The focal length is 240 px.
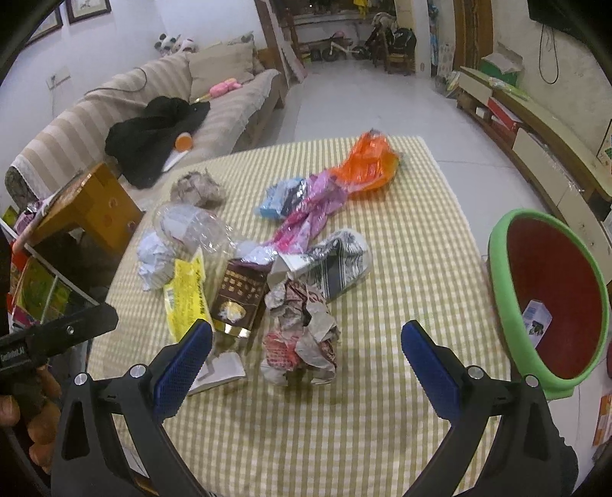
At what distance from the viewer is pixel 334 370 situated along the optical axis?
16.1cm

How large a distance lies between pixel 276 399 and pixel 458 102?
2.246 metres

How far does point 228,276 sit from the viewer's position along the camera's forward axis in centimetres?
22.0

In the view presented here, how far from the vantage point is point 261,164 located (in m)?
0.389

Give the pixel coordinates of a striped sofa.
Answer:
(114,119)

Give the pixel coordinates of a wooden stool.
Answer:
(87, 207)

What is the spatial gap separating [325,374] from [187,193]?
0.296 meters

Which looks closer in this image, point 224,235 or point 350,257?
point 350,257

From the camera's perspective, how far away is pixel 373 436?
14.6 centimetres

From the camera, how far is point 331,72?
239.9cm

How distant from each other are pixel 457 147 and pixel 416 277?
1.315m

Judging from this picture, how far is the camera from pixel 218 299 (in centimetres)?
21.2

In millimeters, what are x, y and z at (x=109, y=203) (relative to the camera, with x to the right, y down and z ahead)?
(-369, -102, 319)

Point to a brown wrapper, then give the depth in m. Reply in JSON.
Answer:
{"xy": [238, 302], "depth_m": 0.210}

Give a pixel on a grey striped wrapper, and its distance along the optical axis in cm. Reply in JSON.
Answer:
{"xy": [337, 264], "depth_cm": 21.0}

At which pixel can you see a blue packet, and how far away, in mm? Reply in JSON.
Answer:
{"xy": [279, 203], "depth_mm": 268}

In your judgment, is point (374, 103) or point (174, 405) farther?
point (374, 103)

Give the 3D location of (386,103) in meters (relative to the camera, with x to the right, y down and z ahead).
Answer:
(0.652, -1.245, 1.520)

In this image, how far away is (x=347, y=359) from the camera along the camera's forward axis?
19.1cm

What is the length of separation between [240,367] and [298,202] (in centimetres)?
18.2

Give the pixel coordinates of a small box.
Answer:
(537, 319)

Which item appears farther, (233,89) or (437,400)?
(233,89)

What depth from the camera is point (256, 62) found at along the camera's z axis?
1.284 meters
